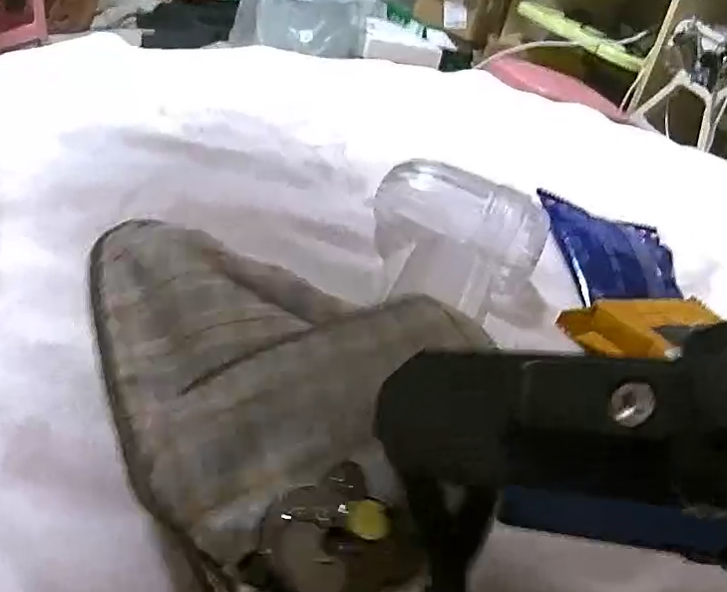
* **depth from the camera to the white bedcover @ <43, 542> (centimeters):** 11.1
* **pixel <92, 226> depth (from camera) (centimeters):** 19.9
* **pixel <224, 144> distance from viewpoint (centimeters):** 26.5
